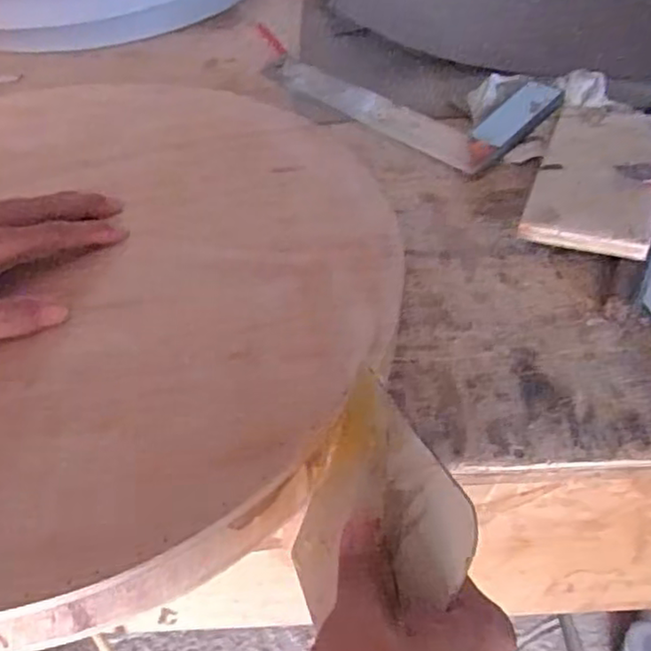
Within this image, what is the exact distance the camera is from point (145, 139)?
1.772 feet

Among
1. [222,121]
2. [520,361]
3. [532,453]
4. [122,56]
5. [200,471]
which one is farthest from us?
[122,56]

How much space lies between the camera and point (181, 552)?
303 millimetres

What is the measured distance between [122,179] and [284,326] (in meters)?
0.205

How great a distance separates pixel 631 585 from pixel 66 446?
0.428 metres

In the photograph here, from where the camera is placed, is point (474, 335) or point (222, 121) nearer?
point (474, 335)

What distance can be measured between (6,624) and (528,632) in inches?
36.57

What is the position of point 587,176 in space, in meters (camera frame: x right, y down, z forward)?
(0.199, -0.113, 0.511)

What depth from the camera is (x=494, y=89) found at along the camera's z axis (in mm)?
616

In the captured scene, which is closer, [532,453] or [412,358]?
[532,453]

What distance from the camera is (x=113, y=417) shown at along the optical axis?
1.133 ft

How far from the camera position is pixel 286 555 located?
45.3cm

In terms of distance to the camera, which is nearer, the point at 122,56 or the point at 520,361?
the point at 520,361

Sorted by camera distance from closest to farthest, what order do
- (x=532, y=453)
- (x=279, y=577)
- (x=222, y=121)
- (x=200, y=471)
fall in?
(x=200, y=471)
(x=532, y=453)
(x=279, y=577)
(x=222, y=121)

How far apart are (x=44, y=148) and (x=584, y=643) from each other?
102.0 cm

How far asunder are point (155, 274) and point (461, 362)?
0.683ft

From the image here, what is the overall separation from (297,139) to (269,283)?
172mm

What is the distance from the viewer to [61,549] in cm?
29.6

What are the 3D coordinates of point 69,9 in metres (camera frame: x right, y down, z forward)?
(-0.277, -0.343, 0.708)

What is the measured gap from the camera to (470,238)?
1.697 ft

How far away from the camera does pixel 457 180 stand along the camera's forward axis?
0.571 meters

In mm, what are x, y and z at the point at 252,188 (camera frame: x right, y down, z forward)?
(-54, -102, 489)

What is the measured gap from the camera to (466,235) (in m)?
0.520
